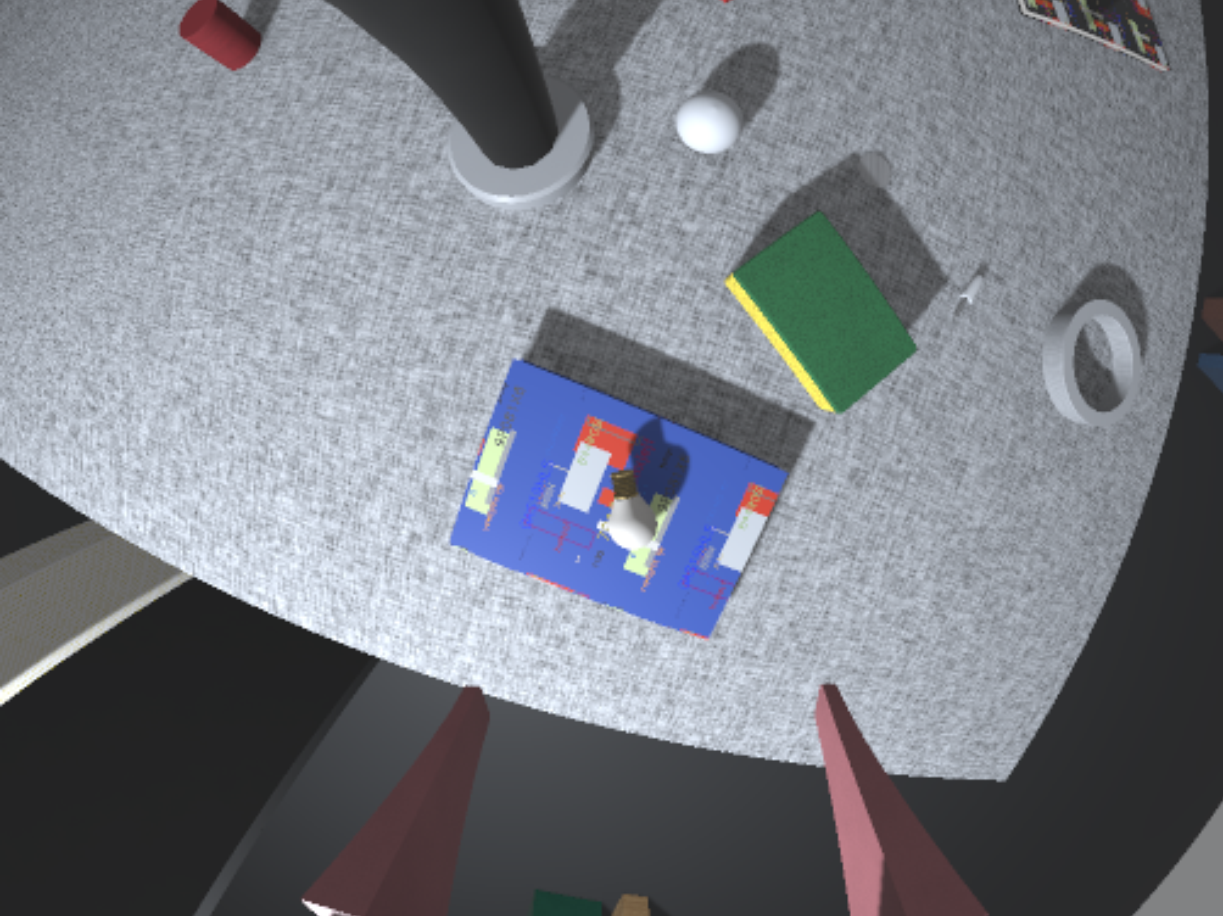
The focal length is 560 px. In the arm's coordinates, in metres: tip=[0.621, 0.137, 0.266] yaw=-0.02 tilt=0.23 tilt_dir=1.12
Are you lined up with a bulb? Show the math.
Bulb: pixel (629, 512)
Spot straight below the gripper: (635, 525)
Gap right in the picture ≈ -0.002 m
Gap up in the picture ≈ 0.006 m
Picture right, in the arm's axes = (cos(yaw), sin(yaw)) = (cos(-0.02), sin(-0.02)) = (1.000, -0.020)
Picture up, in the arm's axes = (-sin(yaw), cos(yaw)) = (0.020, 1.000)
Move = gap right × picture right + gap up × picture up = -0.002 × (1.000, -0.020) + 0.006 × (0.020, 1.000) = (-0.002, 0.006) m
New position = tip + move = (0.621, 0.137) + (-0.002, 0.006) = (0.619, 0.143) m
Length of the move = √((-0.002)² + 0.006²) = 0.006 m
Lined up (within 0.02 m)? 0.006 < 0.02, so yes
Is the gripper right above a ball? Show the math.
Ball: pixel (710, 123)
Spot straight below the gripper: (635, 525)
Gap right in the picture ≈ 0.047 m
Gap up in the picture ≈ 0.226 m
Picture right, in the arm's axes = (cos(yaw), sin(yaw)) = (cos(-0.02), sin(-0.02)) = (1.000, -0.020)
Picture up, in the arm's axes = (-sin(yaw), cos(yaw)) = (0.020, 1.000)
Move = gap right × picture right + gap up × picture up = 0.047 × (1.000, -0.020) + 0.226 × (0.020, 1.000) = (0.052, 0.225) m
New position = tip + move = (0.621, 0.137) + (0.052, 0.225) = (0.673, 0.362) m
Length of the move = √(0.052² + 0.225²) = 0.231 m
Lined up (within 0.02 m)? 0.231 ≥ 0.02, so no
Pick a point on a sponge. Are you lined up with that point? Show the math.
Sponge: pixel (822, 313)
Spot straight below the gripper: (635, 525)
Gap right in the picture ≈ 0.110 m
Gap up in the picture ≈ 0.115 m
Picture right, in the arm's axes = (cos(yaw), sin(yaw)) = (cos(-0.02), sin(-0.02)) = (1.000, -0.020)
Picture up, in the arm's axes = (-sin(yaw), cos(yaw)) = (0.020, 1.000)
Move = gap right × picture right + gap up × picture up = 0.110 × (1.000, -0.020) + 0.115 × (0.020, 1.000) = (0.112, 0.113) m
New position = tip + move = (0.621, 0.137) + (0.112, 0.113) = (0.733, 0.250) m
Length of the move = √(0.112² + 0.113²) = 0.159 m
Lined up (within 0.02 m)? 0.159 ≥ 0.02, so no
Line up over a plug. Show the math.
Plug: pixel (968, 293)
Spot straight below the gripper: (635, 525)
Gap right in the picture ≈ 0.229 m
Gap up in the picture ≈ 0.139 m
Picture right, in the arm's axes = (cos(yaw), sin(yaw)) = (cos(-0.02), sin(-0.02)) = (1.000, -0.020)
Picture up, in the arm's axes = (-sin(yaw), cos(yaw)) = (0.020, 1.000)
Move = gap right × picture right + gap up × picture up = 0.229 × (1.000, -0.020) + 0.139 × (0.020, 1.000) = (0.232, 0.134) m
New position = tip + move = (0.621, 0.137) + (0.232, 0.134) = (0.853, 0.271) m
Length of the move = √(0.232² + 0.134²) = 0.268 m
Lined up already (within 0.02 m)? 0.268 ≥ 0.02, so no
